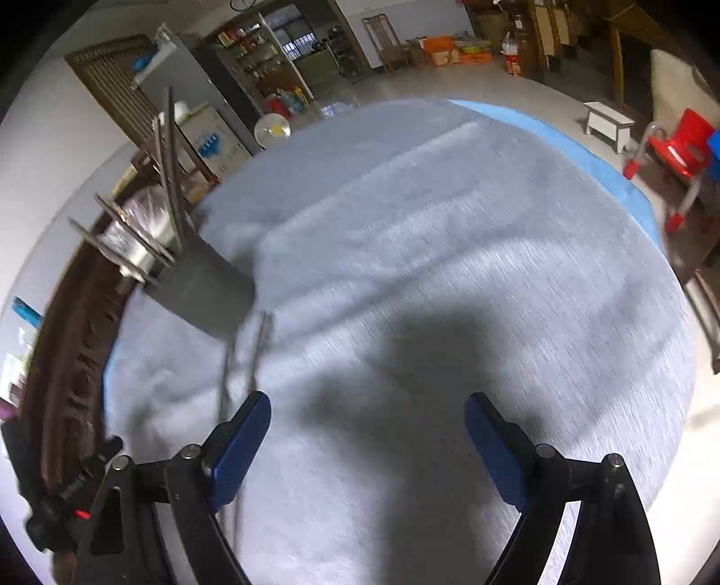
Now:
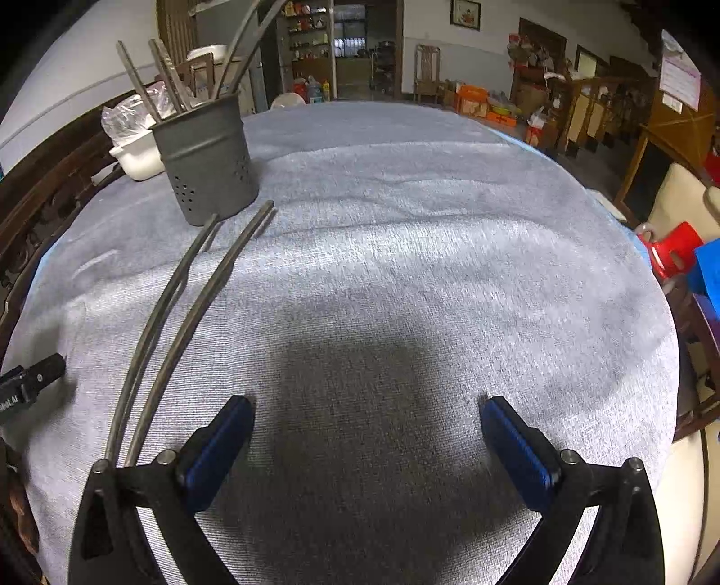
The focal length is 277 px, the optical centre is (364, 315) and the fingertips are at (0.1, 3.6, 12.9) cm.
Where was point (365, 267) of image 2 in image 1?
[351, 364]
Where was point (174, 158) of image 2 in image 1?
[173, 303]
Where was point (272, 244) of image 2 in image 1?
[277, 356]
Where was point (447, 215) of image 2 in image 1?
[415, 270]
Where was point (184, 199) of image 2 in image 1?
[199, 328]
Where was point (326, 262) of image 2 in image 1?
[320, 366]
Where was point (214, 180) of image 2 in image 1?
[214, 307]
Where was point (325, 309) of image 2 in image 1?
[329, 409]
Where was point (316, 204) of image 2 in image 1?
[302, 296]
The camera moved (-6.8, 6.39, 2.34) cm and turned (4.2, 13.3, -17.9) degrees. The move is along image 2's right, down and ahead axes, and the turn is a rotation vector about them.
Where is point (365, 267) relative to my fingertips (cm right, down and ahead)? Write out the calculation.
In image 1: (351, 364)
Lens distortion: small
Corrected for the turn = (351, 364) rotated by (-4.2, -13.3, 17.9) degrees = (266, 371)
Disparity in y = 371 - 267 = 104 px
Pixels from centre = 371 - 315 = 56 px
Depth = (focal length * move down - pixels from centre * move ahead) / disparity = (277 * 6.39 - 56 * 2.34) / 104 = (1770.03 - 131.04) / 104 = 1638.99 / 104 = 15.8 cm
Right of the camera = (x - centre x) * depth / focal length = (365 - 364) * 15.8 / 277 = 0.1 cm
Down from the camera = (y - centre y) * depth / focal length = (267 - 315) * 15.8 / 277 = -2.7 cm
From the fingertips = (right, down, depth) - fingertips = (0.1, -2.7, 15.8) - (0.1, 3.6, 12.9) = (0.0, -6.3, 2.9) cm
Would closing now pinch that exact spot? no
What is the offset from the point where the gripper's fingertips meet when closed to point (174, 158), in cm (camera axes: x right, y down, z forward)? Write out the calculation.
In image 1: (173, 303)
Lens distortion: too large to triangulate
Estimated depth ≈ 13.8 cm
Right of the camera ≈ -13.5 cm
Down from the camera ≈ -11.2 cm
From the fingertips = (right, down, depth) - fingertips = (-13.5, -11.2, 13.8) - (0.1, 3.6, 12.9) = (-13.6, -14.8, 0.9) cm
Would closing now pinch that exact spot? no
